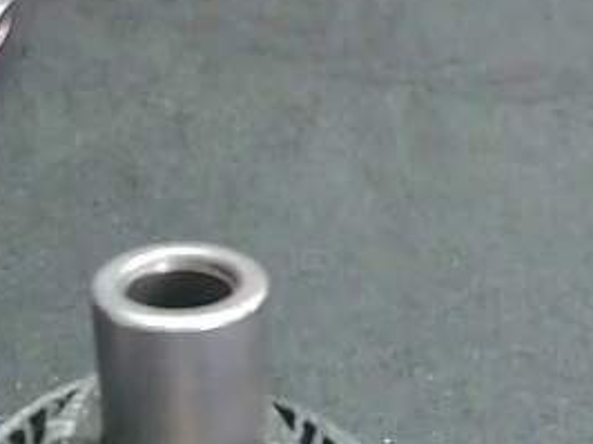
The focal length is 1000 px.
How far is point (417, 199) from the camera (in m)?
0.27
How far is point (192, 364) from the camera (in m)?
0.11
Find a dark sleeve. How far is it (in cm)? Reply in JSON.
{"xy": [181, 324], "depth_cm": 10.9}
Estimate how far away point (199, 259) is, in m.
0.12
